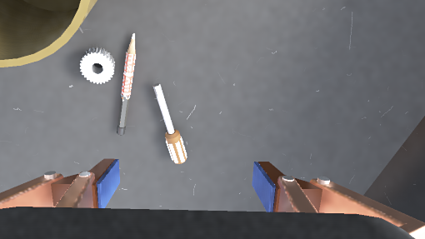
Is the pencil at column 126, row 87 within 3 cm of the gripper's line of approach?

No

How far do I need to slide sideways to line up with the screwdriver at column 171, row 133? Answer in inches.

0.6 in to the left

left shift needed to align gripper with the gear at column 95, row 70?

Yes

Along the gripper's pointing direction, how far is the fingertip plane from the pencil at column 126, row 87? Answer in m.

0.101 m

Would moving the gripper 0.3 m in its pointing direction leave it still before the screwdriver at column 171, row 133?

No

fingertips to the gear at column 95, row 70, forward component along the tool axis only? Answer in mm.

88 mm

